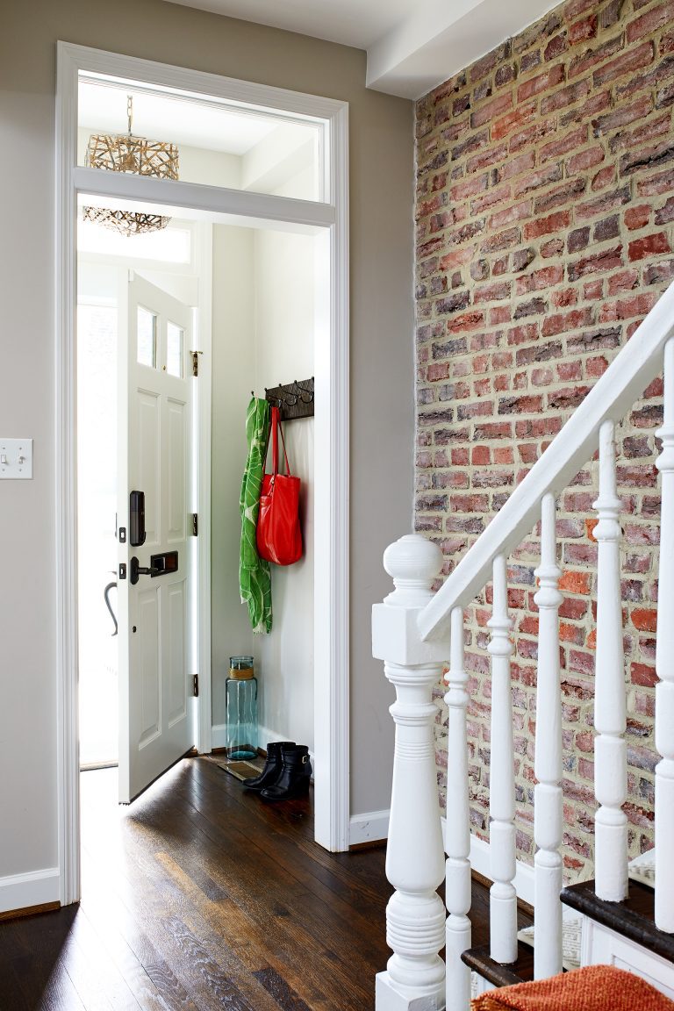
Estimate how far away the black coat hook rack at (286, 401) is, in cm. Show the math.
Endpoints: (265, 399), (314, 399)
Real size ≈ 21.9 cm
Apparent size = 314 - 265 = 49 px
Focal length ≈ 880 px
Depth = focal length * real size / apparent size = 880 * 21.9 / 49 = 393.3 cm
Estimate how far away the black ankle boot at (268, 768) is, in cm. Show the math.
Endpoints: (286, 741), (253, 792)
Real size ≈ 25.6 cm
Apparent size = sqrt((286 - 253)^2 + (792 - 741)^2) = 61 px
Depth = focal length * real size / apparent size = 880 * 25.6 / 61 = 369.3 cm
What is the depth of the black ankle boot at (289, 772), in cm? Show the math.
Endpoints: (304, 745), (276, 801)
Real size ≈ 25.7 cm
Apparent size = sqrt((304 - 276)^2 + (801 - 745)^2) = 63 px
Depth = focal length * real size / apparent size = 880 * 25.7 / 63 = 359.0 cm
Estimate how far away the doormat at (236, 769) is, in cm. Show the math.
Endpoints: (211, 761), (262, 763)
Real size ≈ 23.0 cm
Apparent size = sqrt((262 - 211)^2 + (763 - 761)^2) = 51 px
Depth = focal length * real size / apparent size = 880 * 23.0 / 51 = 396.9 cm
